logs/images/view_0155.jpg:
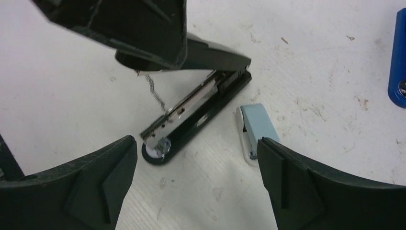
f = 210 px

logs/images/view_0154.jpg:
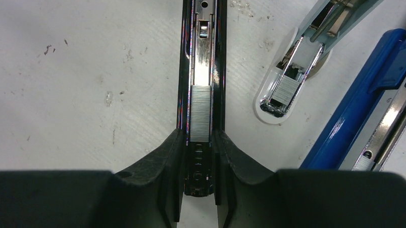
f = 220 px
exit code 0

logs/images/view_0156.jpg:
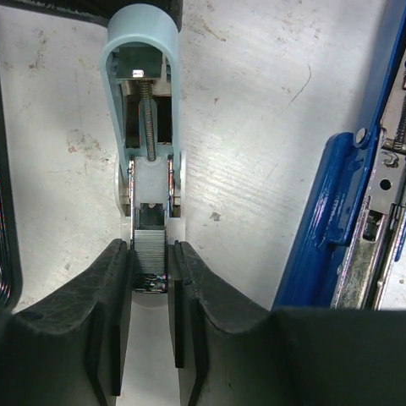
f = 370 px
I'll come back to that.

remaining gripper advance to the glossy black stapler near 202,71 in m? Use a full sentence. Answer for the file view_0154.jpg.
The approach depth from the fingertips to the glossy black stapler near 202,71 is about 0.027 m.
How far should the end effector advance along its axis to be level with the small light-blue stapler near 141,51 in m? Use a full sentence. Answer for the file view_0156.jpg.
Moving straight along its axis, the tool tip reaches the level of the small light-blue stapler near 141,51 after 0.018 m.
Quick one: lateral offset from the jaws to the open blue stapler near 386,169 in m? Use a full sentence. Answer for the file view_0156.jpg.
Measured left/right from the fingertips, the open blue stapler near 386,169 sits 0.086 m to the right.
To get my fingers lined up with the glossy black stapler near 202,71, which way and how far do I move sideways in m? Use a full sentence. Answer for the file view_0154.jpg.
The lateral move that lines the hand up with the glossy black stapler near 202,71 is 0.003 m to the right.
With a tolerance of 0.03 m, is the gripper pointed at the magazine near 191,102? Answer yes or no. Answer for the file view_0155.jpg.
No.
